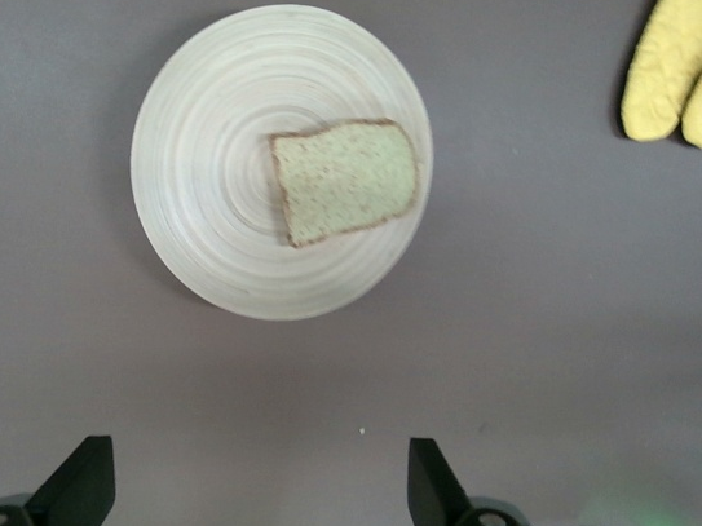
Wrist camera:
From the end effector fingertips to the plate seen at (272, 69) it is 41.0cm.
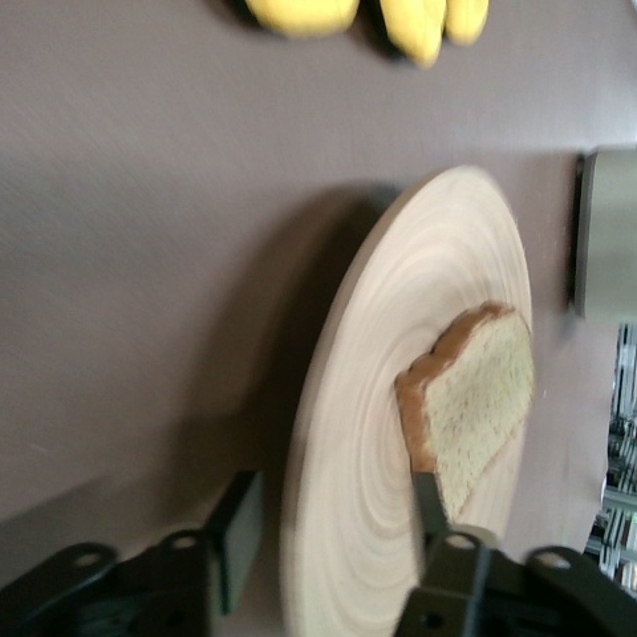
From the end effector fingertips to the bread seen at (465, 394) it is 15.1cm.
